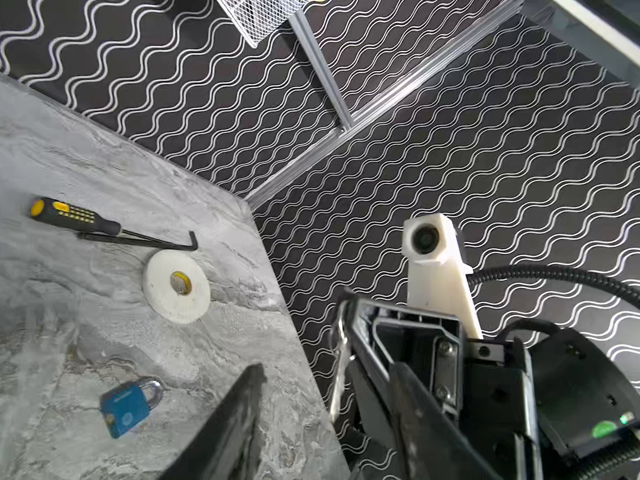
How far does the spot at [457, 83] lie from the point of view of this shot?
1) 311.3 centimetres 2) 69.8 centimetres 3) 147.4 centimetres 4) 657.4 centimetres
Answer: 2) 69.8 centimetres
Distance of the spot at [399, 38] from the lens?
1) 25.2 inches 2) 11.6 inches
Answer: 1) 25.2 inches
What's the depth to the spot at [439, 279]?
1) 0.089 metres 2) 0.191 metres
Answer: 2) 0.191 metres
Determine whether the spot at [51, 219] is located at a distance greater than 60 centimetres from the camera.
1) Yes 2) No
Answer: 2) No
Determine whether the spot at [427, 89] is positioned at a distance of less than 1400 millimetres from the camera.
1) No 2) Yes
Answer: 2) Yes
